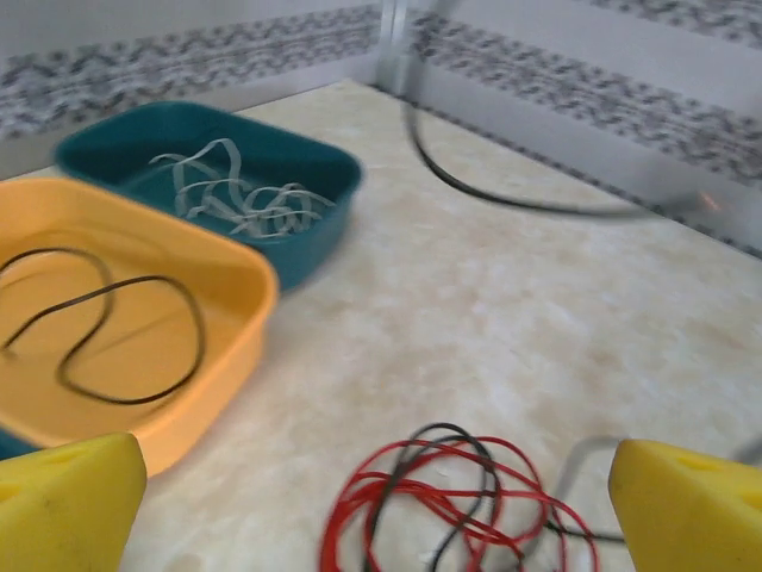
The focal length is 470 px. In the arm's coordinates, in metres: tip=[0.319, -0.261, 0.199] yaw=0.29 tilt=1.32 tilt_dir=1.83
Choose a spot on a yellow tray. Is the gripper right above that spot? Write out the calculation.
Yellow tray: at (144, 348)
Going straight down, the gripper lands: below the picture
Gap right in the picture ≈ -0.141 m
Gap up in the picture ≈ 0.168 m
Picture right, in the arm's axes = (cos(yaw), sin(yaw)) = (cos(0.29), sin(0.29)) = (0.958, 0.286)
Picture up, in the arm's axes = (-sin(yaw), cos(yaw)) = (-0.286, 0.958)
Move = gap right × picture right + gap up × picture up = -0.141 × (0.958, 0.286) + 0.168 × (-0.286, 0.958) = (-0.183, 0.121) m
New position = tip + move = (0.319, -0.261) + (-0.183, 0.121) = (0.136, -0.140) m
Length of the move = √((-0.183)² + 0.121²) = 0.219 m
Lined up (within 0.02 m)? 0.219 ≥ 0.02, so no
